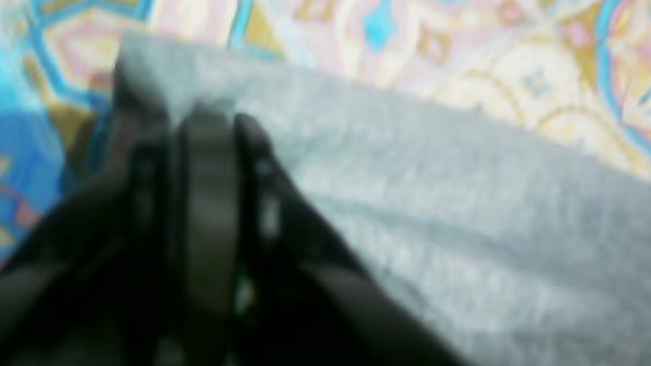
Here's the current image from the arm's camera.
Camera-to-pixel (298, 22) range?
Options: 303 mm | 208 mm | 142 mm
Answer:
208 mm
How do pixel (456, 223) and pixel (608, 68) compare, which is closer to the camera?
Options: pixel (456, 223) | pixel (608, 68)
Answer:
pixel (456, 223)
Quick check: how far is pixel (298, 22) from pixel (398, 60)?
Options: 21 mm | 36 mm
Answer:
36 mm
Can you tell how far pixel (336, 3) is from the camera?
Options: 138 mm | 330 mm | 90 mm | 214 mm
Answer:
214 mm
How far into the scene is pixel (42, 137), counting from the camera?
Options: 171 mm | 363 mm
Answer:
171 mm
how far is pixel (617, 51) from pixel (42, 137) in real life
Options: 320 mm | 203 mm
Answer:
203 mm
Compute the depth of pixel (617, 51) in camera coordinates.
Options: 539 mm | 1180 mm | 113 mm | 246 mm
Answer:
246 mm
